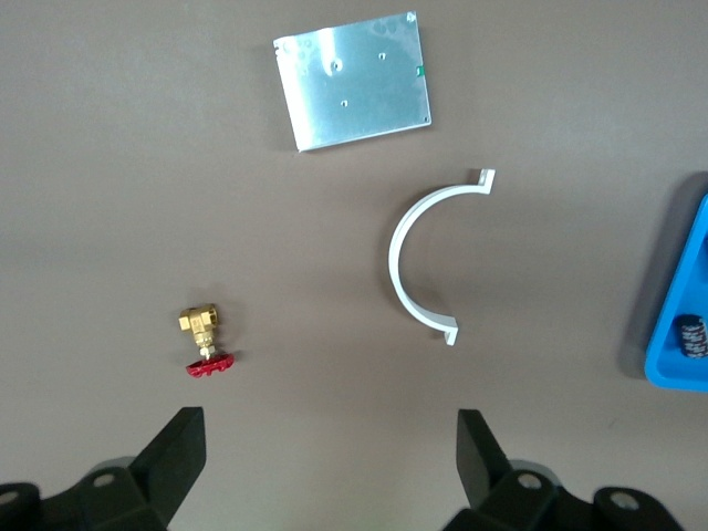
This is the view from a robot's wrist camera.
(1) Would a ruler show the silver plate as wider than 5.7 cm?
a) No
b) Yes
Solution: b)
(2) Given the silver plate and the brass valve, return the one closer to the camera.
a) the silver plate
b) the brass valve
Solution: a)
